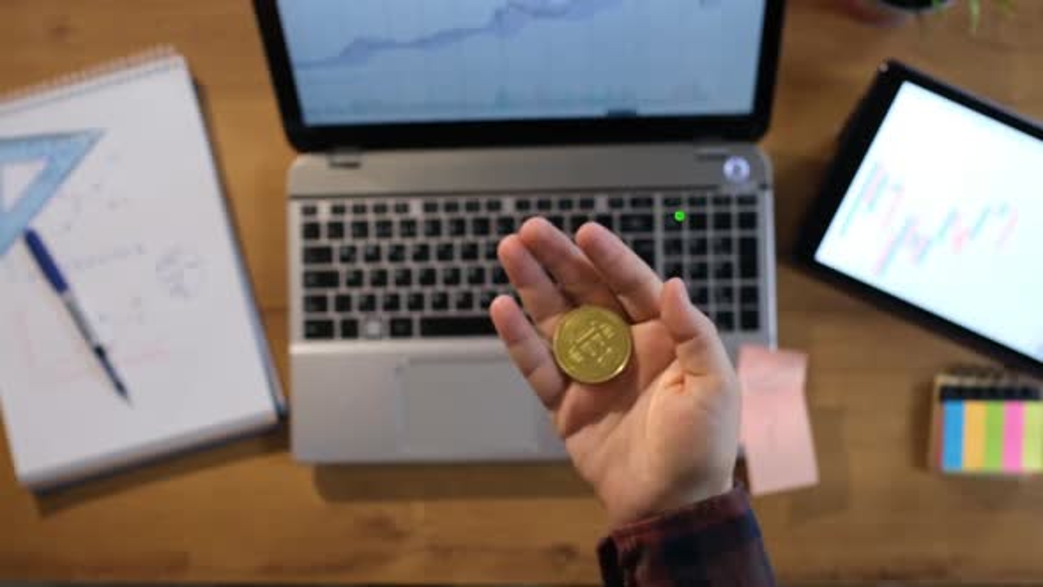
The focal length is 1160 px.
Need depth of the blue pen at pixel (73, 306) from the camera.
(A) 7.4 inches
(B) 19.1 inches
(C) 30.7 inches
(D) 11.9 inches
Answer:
C
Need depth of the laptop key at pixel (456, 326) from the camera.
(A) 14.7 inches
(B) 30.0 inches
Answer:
B
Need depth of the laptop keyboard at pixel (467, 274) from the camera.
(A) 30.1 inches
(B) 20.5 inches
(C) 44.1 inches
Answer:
A
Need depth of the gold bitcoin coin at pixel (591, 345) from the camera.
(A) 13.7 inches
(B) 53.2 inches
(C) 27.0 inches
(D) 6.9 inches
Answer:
C
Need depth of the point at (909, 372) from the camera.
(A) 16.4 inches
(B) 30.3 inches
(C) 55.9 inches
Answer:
B
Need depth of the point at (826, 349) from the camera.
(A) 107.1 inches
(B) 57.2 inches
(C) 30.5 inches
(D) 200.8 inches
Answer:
C
